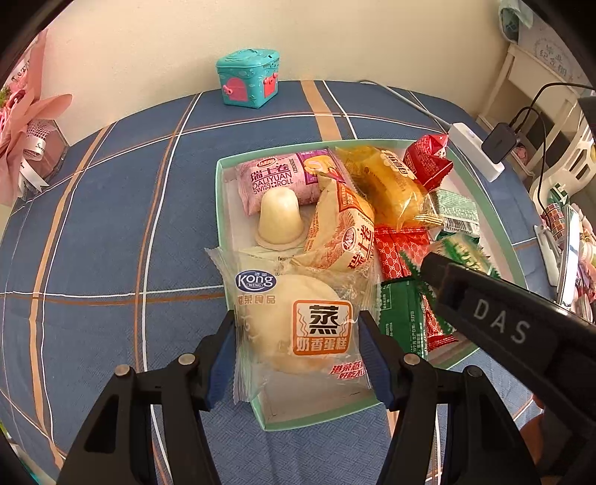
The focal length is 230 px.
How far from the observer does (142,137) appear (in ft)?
0.887

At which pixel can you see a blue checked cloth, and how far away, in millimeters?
[112, 224], 205 millimeters

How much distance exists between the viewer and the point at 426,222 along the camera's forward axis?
0.181m

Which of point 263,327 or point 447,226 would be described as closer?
point 263,327

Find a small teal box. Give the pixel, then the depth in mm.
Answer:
(248, 77), 243 mm

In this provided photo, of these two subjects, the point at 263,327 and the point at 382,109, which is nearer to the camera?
the point at 263,327

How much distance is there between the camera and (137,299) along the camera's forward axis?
0.174m

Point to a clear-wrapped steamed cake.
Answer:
(298,325)

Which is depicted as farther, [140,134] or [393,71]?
[393,71]

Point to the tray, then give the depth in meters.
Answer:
(220, 209), 0.184 meters

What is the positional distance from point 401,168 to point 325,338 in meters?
0.154

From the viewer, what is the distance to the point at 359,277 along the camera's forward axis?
0.477 feet

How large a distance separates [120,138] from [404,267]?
476 mm

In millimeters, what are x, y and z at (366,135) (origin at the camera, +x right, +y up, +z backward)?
(93, 161, -266)

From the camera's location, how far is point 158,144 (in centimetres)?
25.8

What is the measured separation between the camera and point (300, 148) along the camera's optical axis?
8.53 inches

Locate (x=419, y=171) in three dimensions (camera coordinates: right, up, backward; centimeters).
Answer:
(11.9, 8.2, -18.8)

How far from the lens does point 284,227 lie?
17.6 cm

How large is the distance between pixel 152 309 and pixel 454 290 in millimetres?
214

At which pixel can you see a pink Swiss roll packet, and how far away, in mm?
[278,179], 185 mm

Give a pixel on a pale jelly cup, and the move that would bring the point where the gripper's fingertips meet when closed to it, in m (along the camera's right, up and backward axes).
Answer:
(279, 216), offset (-0.013, 0.065, -0.041)

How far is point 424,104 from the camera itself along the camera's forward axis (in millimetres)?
346

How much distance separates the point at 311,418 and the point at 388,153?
8.76 inches
